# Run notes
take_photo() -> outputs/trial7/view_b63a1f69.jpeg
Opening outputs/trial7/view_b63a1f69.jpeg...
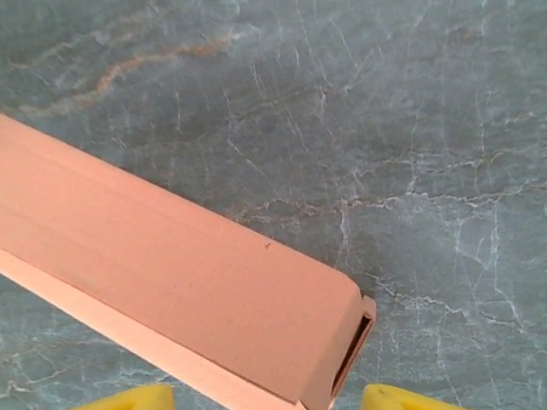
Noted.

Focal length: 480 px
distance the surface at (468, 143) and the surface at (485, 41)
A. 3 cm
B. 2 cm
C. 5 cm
C
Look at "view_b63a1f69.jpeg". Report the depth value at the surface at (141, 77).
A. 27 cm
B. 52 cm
A
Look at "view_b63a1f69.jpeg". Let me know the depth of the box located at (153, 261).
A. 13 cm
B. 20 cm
A
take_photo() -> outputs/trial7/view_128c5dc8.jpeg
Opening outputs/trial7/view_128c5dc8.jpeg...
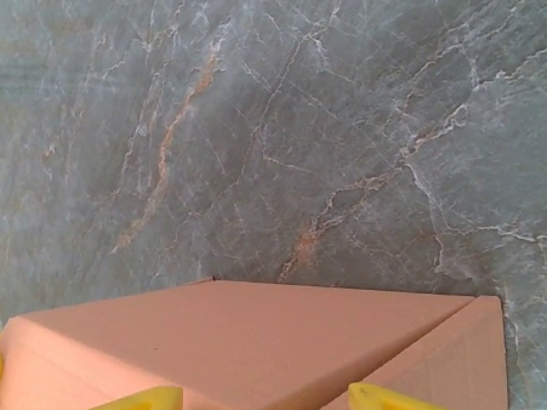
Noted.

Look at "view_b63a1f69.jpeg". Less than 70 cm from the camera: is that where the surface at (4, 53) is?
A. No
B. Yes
B
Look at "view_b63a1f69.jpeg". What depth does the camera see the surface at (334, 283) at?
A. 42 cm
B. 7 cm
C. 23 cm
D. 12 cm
D
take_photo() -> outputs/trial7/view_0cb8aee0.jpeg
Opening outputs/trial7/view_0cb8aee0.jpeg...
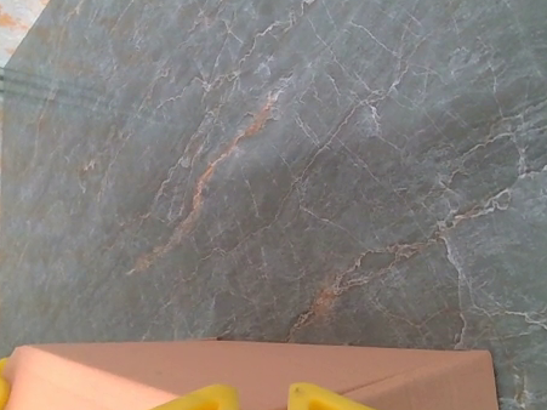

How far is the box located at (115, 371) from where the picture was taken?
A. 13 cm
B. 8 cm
A
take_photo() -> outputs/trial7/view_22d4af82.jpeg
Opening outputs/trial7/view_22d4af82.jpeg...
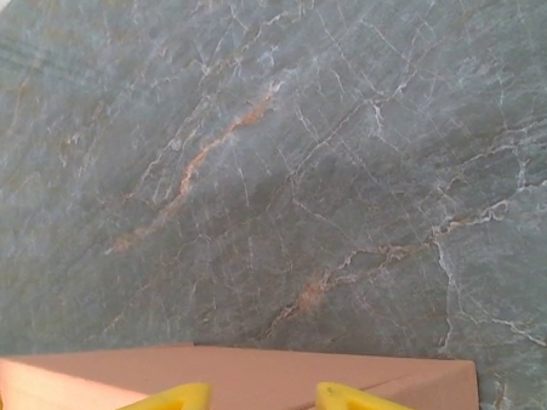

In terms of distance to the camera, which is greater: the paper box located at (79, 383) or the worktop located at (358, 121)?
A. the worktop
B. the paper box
A
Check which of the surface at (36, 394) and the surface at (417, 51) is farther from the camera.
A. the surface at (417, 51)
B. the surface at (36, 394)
A
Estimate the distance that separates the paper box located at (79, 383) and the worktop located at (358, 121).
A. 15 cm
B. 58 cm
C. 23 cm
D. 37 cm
A
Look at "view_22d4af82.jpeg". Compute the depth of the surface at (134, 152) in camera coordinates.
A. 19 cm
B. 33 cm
B
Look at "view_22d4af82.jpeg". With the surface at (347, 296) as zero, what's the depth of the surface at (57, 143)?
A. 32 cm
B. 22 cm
B
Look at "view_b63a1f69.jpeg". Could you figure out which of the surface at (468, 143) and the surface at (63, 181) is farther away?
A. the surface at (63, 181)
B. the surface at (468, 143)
B
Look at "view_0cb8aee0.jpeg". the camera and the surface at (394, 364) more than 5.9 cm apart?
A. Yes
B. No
A
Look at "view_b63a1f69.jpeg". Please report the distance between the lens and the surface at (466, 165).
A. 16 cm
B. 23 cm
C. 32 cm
B
